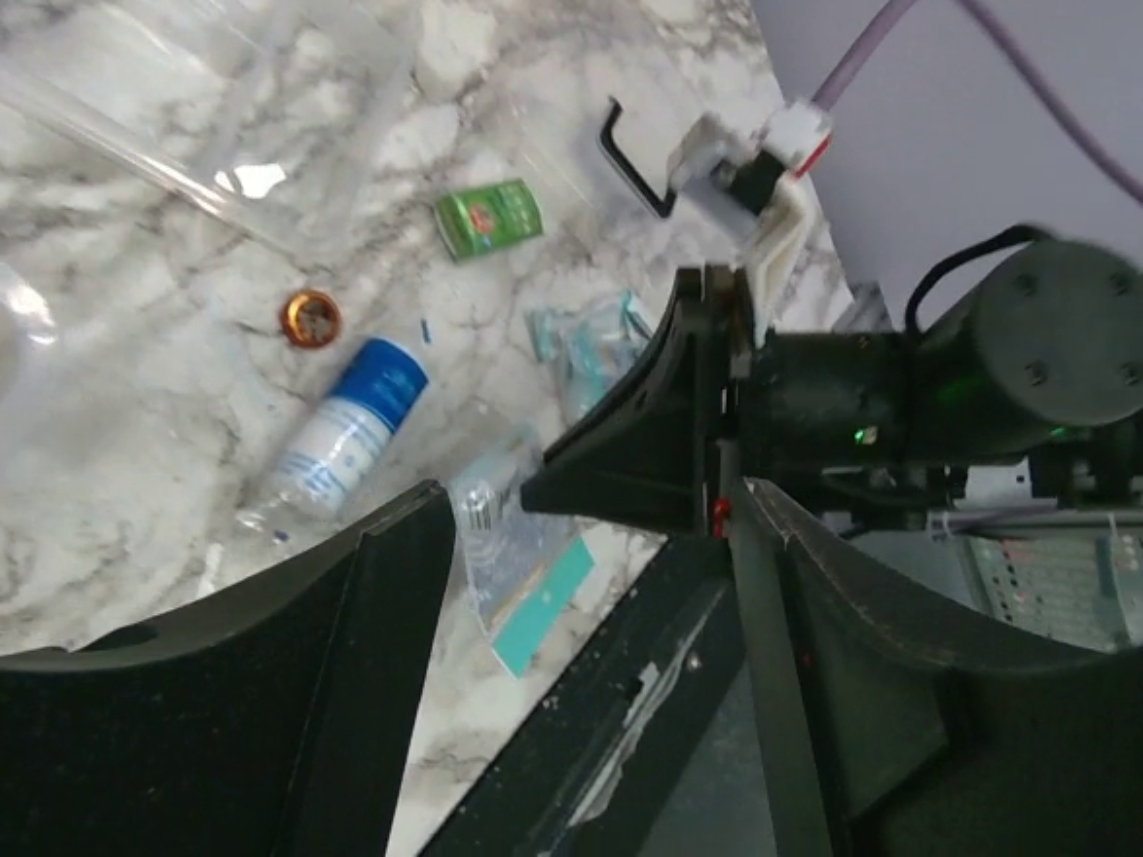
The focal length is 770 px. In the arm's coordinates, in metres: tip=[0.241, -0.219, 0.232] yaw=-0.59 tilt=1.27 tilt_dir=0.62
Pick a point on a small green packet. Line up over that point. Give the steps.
Small green packet: pixel (487, 219)
Going straight down, the gripper lands at: (179, 537)
Offset right in the picture ≈ 0.120 m
Offset up in the picture ≈ 0.166 m
Picture right, in the arm's axes = (cos(yaw), sin(yaw)) = (cos(-0.59), sin(-0.59)) = (0.831, -0.556)
Picture up, in the arm's axes = (-sin(yaw), cos(yaw)) = (0.556, 0.831)
Move = offset right * picture right + offset up * picture up = 0.120 * (0.831, -0.556) + 0.166 * (0.556, 0.831) = (0.192, 0.071) m
Goal = tip + move = (0.241, -0.219) + (0.192, 0.071) = (0.433, -0.148) m
Length of the move = sqrt(0.192^2 + 0.071^2) = 0.205 m
Lined up before the move (within 0.02 m)? 0.205 >= 0.02, so no
